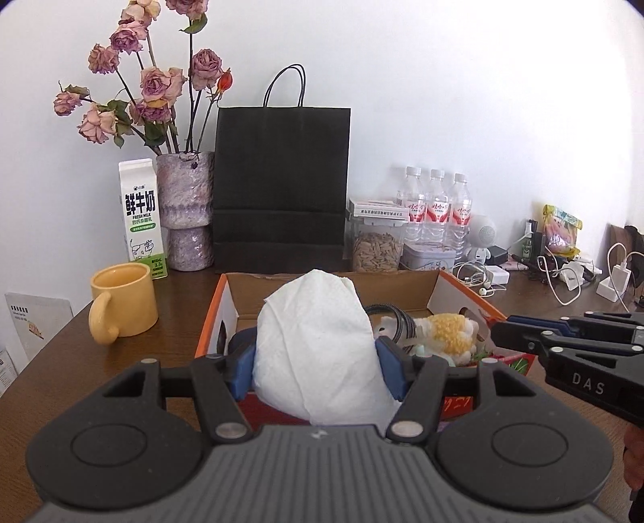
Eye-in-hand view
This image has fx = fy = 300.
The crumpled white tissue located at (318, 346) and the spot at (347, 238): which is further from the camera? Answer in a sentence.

Of the crumpled white tissue located at (318, 346) and the spot at (347, 238), the one sitting further away is the spot at (347, 238).

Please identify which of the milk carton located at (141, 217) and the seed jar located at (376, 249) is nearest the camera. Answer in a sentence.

Between the milk carton located at (141, 217) and the seed jar located at (376, 249), the one that comes first in depth is the milk carton.

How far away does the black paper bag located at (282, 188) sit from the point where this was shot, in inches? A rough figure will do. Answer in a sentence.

The distance from the camera to the black paper bag located at (282, 188) is 21in.

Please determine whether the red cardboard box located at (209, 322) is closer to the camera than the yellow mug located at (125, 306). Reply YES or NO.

YES

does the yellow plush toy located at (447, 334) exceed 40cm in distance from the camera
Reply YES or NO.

NO

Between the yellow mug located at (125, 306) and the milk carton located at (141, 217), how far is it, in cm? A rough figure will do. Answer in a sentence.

The real-world distance between the milk carton located at (141, 217) and the yellow mug located at (125, 306) is approximately 22cm.

